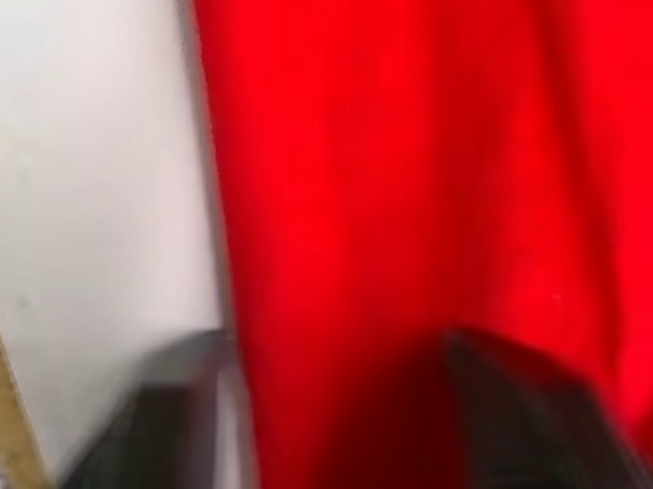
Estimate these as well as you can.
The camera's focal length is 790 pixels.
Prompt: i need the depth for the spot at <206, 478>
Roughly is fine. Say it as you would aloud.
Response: eighty-one millimetres

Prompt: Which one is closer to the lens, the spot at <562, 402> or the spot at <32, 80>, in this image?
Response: the spot at <562, 402>

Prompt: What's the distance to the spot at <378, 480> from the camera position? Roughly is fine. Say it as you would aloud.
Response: ninety-five millimetres

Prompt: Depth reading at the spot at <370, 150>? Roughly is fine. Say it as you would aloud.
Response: ninety-nine millimetres

